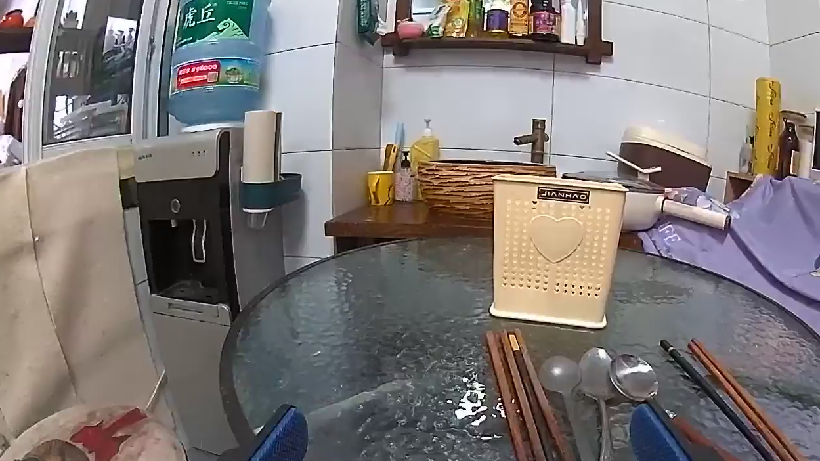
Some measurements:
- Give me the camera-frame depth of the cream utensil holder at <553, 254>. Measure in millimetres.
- Roughly 419 millimetres.
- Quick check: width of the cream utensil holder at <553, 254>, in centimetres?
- Roughly 13.2 centimetres.
